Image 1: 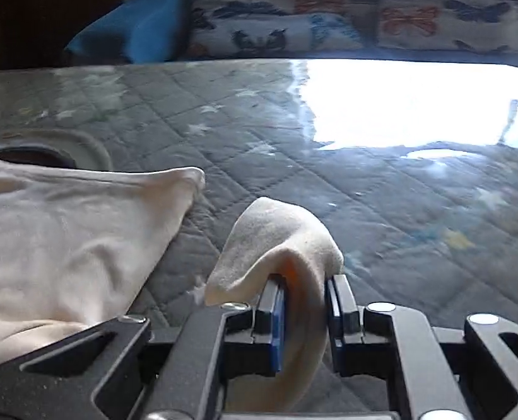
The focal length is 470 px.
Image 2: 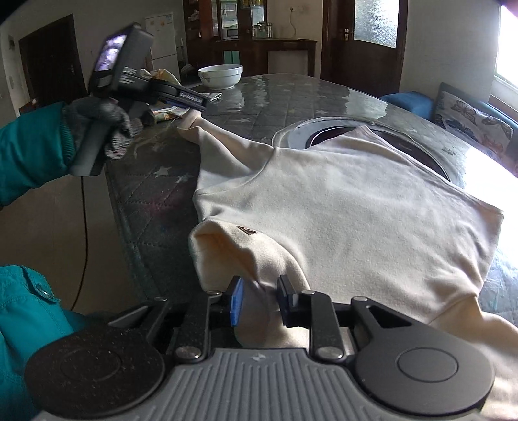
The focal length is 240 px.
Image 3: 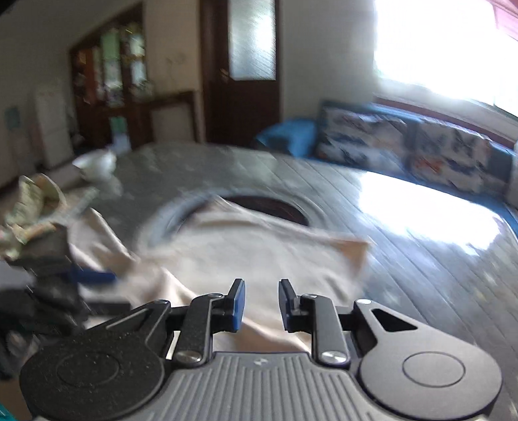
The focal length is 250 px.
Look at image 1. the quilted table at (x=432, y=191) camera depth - 13.3 in
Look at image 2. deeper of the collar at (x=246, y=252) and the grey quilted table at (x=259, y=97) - The grey quilted table
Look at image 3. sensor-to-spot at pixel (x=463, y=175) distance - 52.1 in
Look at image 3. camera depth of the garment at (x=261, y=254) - 13.7 in
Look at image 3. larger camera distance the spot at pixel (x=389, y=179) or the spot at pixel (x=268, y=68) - The spot at pixel (x=268, y=68)
